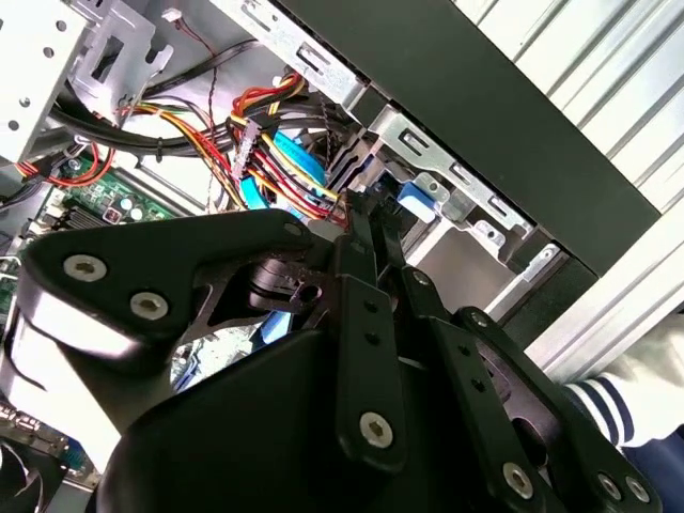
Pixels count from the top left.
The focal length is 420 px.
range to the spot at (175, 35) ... 29 centimeters
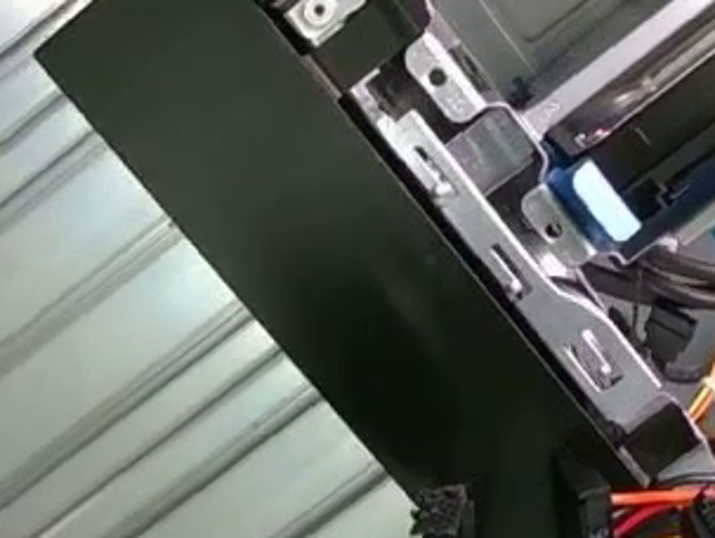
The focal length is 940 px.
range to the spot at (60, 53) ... 16 centimeters
